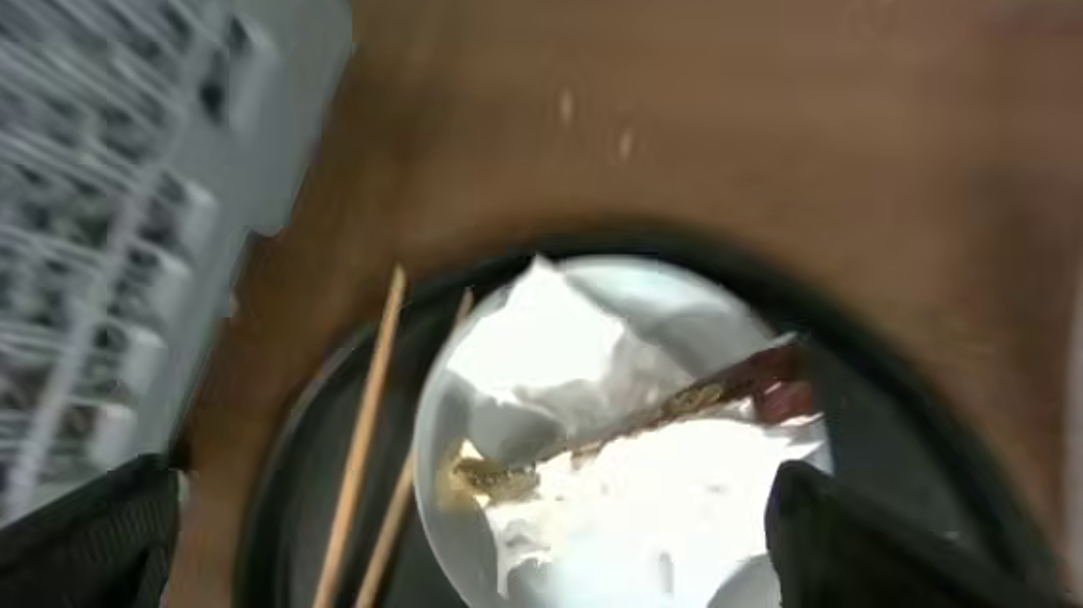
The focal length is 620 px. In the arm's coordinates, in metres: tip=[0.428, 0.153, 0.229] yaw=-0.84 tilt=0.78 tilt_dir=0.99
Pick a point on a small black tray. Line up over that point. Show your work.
Small black tray: at (915, 461)
Going straight down, the gripper lands at: (584, 472)
Gap right in the picture ≈ 0.144 m
Gap up in the picture ≈ 0.005 m
Picture right, in the arm's axes = (cos(yaw), sin(yaw)) = (cos(-0.84), sin(-0.84)) = (0.667, -0.745)
Picture up, in the arm's axes = (-sin(yaw), cos(yaw)) = (0.745, 0.667)
Move = gap right · picture right + gap up · picture up = 0.144 · (0.667, -0.745) + 0.005 · (0.745, 0.667) = (0.100, -0.104) m
New position = tip + move = (0.428, 0.153) + (0.100, -0.104) = (0.528, 0.049) m
Distance to move = √(0.100² + (-0.104)²) = 0.144 m
Already lined up (within 0.02 m)? 0.144 ≥ 0.02, so no
